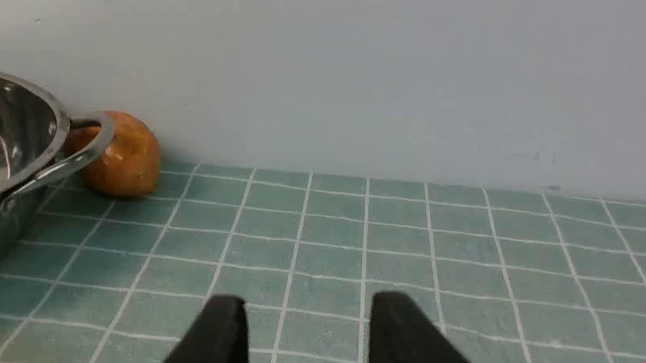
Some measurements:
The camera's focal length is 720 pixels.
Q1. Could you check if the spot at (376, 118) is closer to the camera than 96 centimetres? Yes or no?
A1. yes

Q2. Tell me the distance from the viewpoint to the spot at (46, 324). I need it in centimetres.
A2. ~41.5 centimetres

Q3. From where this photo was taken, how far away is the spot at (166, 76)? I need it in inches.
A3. ~23.1 inches

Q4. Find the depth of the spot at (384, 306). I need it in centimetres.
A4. ~11.1 centimetres

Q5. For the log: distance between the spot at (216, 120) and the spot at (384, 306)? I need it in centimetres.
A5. ~50.7 centimetres

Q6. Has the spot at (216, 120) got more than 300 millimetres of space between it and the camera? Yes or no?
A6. yes

